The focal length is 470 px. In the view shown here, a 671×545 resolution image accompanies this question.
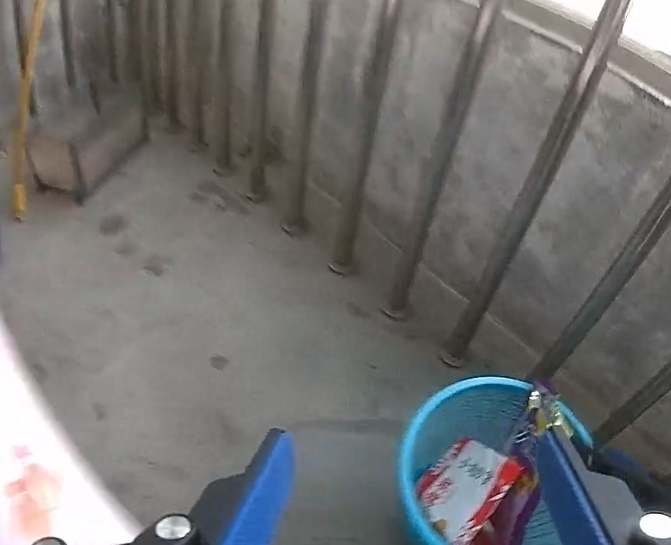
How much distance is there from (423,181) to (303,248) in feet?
1.106

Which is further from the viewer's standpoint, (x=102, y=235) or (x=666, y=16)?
(x=102, y=235)

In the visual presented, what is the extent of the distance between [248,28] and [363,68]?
346 millimetres

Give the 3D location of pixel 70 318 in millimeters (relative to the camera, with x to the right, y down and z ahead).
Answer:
(-565, 78, 876)

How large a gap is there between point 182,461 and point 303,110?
2.310 ft

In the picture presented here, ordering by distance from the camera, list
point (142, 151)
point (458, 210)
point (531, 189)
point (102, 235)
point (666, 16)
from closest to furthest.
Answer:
point (666, 16) < point (531, 189) < point (458, 210) < point (102, 235) < point (142, 151)

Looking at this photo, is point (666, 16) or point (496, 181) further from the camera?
point (496, 181)

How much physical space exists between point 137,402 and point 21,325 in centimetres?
36.1

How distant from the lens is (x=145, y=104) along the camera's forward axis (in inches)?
50.72

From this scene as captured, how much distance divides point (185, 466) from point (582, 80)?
2.750ft

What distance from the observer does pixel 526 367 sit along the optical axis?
870 millimetres

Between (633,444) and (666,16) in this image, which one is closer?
(666,16)

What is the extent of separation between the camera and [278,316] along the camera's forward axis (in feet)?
3.032

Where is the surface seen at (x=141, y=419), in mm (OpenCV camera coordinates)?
(-350, 244, 750)

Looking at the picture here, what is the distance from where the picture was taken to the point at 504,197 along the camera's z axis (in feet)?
2.459

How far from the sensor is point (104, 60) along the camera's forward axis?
1.428 metres

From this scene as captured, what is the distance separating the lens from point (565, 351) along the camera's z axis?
653 mm

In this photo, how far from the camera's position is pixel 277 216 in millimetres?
1124

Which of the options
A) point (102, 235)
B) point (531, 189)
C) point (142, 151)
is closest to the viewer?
point (531, 189)

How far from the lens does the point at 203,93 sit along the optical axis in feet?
3.940

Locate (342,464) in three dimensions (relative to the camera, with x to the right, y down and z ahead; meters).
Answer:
(0.005, 0.313, 0.731)

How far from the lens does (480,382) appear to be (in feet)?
1.922

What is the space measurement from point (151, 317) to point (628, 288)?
876mm
